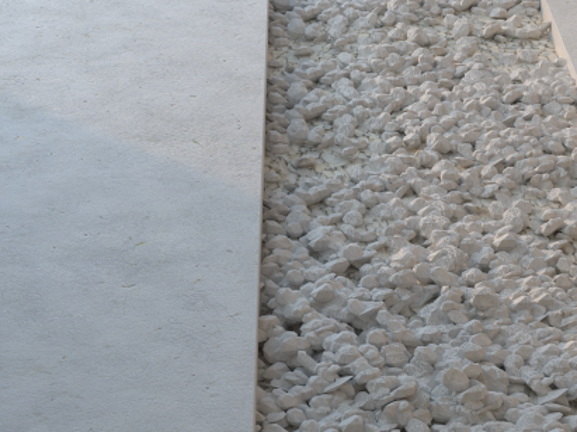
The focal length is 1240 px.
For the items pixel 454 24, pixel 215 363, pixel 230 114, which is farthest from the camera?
pixel 454 24

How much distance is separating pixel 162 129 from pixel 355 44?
91 centimetres

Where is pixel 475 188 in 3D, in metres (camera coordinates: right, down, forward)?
(0.44, -0.06, 2.99)

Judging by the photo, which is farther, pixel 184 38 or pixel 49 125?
pixel 184 38

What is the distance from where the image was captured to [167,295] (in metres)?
2.45

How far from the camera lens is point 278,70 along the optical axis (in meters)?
3.60

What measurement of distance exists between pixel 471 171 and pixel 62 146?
98cm

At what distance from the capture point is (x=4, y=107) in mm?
3159

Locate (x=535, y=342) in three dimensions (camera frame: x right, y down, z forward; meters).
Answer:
(0.49, 0.25, 2.44)

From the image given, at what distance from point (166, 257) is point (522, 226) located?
0.84m

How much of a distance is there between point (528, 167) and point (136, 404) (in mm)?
1320

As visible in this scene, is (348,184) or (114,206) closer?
(114,206)

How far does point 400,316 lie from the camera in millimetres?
2532

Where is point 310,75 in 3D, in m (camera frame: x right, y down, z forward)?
(0.06, -0.38, 3.51)

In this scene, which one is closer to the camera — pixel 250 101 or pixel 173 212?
pixel 173 212

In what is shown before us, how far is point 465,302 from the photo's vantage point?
8.44 feet

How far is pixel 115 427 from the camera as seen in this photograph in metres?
2.10

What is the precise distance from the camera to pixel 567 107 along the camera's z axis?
3.35 meters

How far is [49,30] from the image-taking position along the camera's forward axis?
3.57m

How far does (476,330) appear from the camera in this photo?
2.45 meters

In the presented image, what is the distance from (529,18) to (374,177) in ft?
3.77

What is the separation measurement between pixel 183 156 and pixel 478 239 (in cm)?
71

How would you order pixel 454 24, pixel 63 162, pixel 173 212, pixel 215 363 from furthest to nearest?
pixel 454 24
pixel 63 162
pixel 173 212
pixel 215 363
